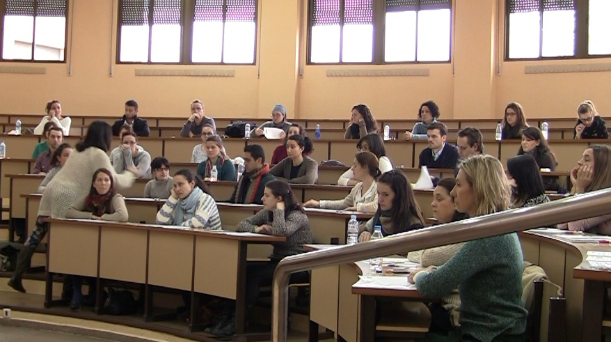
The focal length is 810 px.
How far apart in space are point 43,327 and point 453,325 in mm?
4203

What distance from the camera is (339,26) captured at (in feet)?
46.0

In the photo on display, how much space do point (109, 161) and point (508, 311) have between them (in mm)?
4839

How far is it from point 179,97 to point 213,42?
1.18 meters

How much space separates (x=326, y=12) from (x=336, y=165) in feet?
20.0

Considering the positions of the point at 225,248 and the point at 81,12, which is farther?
the point at 81,12

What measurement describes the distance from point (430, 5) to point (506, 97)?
204 centimetres

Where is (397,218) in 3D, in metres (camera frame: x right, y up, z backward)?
(0.58, -0.30, -5.08)

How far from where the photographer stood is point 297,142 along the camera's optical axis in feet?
25.9

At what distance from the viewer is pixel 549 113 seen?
12.6 metres

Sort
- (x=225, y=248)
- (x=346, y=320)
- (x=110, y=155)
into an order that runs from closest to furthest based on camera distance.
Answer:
(x=346, y=320), (x=225, y=248), (x=110, y=155)

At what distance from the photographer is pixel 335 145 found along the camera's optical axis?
9606mm

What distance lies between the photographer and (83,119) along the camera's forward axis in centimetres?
1456

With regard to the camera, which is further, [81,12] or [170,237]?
[81,12]

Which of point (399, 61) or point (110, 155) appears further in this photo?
point (399, 61)

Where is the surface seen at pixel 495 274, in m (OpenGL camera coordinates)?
(0.71, -0.39, -3.03)

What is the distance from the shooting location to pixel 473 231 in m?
2.11

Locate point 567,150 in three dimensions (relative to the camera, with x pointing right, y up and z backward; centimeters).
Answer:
(270, 21, -828)

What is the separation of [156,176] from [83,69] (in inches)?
305

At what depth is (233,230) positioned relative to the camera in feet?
22.5

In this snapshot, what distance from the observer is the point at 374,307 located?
11.0 feet

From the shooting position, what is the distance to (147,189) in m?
7.85

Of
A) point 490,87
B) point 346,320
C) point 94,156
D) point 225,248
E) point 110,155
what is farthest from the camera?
point 490,87
